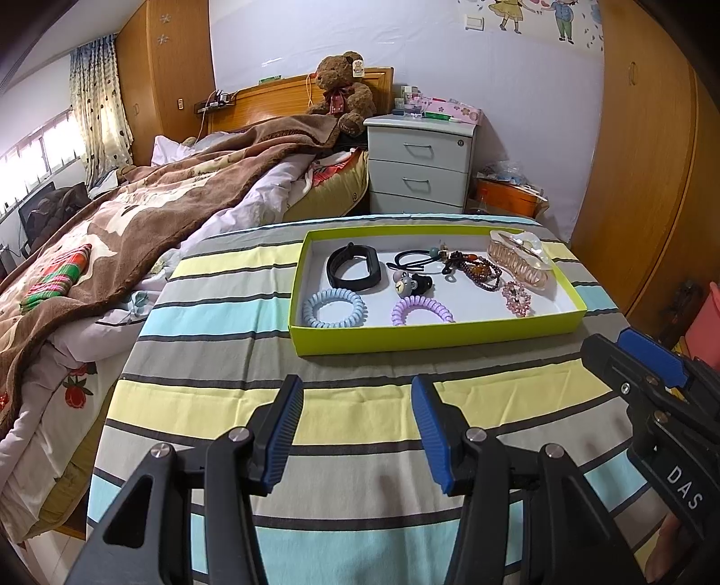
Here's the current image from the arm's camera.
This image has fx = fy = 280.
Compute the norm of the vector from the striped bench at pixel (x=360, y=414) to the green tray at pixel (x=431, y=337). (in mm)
78
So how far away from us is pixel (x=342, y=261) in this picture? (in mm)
297
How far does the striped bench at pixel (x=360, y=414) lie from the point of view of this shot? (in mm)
183
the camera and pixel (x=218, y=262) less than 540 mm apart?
yep
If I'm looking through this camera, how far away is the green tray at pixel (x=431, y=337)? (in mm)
205
